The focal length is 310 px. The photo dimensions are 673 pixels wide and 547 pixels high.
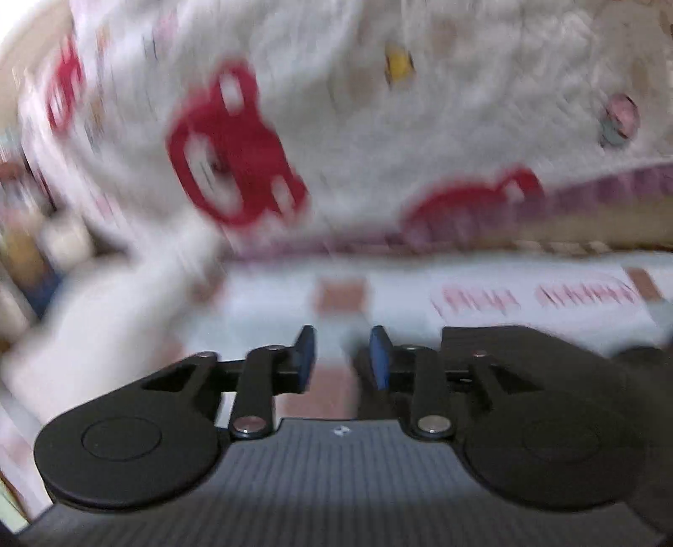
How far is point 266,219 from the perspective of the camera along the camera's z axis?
17.02 inches

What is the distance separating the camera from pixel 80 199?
1.578ft

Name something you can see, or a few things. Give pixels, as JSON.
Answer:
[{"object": "pale sheet", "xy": [421, 286]}]

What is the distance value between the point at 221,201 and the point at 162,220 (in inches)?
6.39

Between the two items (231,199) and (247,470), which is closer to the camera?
(247,470)

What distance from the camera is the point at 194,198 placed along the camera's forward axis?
17.56 inches

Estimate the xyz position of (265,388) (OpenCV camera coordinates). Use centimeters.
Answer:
(-2.0, 3.2, 7.8)

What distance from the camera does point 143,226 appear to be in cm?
52.3

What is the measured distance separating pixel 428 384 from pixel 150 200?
55.9 centimetres

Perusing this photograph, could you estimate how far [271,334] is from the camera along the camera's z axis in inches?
14.86

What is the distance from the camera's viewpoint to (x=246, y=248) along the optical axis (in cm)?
47.8

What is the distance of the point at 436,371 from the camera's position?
0.286ft

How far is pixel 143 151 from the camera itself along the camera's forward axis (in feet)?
1.329

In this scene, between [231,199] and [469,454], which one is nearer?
[469,454]

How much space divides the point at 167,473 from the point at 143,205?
0.579 metres

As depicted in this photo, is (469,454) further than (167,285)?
No

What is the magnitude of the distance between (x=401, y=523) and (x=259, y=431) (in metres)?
0.036

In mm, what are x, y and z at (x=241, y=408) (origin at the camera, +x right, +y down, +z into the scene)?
(-24, 34, 68)
